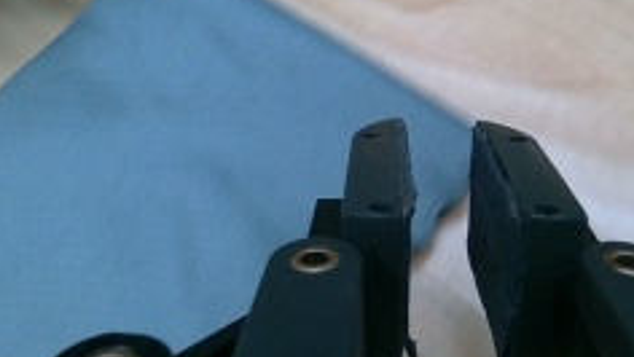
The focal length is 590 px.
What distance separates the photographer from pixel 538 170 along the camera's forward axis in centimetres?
7.8

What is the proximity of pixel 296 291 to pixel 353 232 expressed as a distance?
1.3 centimetres

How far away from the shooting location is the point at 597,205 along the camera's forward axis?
0.13m

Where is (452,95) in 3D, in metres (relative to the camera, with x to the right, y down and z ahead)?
(0.036, -0.022, 0.152)

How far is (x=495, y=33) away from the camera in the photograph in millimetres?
160

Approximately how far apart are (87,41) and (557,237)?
0.554 ft

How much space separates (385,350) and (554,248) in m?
0.03

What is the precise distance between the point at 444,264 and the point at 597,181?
0.04 m

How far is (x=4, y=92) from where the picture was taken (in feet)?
0.62

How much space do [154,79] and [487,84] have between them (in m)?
0.10

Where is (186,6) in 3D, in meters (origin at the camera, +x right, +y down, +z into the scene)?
(-0.041, -0.055, 0.189)

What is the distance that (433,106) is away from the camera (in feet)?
0.49

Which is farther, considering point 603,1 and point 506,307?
point 603,1

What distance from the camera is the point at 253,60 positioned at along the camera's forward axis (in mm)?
171

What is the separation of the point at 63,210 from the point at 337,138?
0.07 metres

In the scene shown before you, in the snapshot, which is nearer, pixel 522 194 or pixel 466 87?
pixel 522 194

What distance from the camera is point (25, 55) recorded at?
198 mm

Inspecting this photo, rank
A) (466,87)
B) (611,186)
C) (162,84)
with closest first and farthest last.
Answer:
1. (611,186)
2. (466,87)
3. (162,84)

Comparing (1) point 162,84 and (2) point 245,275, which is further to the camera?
(1) point 162,84

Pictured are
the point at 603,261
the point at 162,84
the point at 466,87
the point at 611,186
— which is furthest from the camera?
the point at 162,84

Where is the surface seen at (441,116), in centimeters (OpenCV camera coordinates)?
(3.3, -1.6, 14.8)

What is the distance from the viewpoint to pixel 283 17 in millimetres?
179

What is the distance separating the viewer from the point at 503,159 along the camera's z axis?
0.267ft
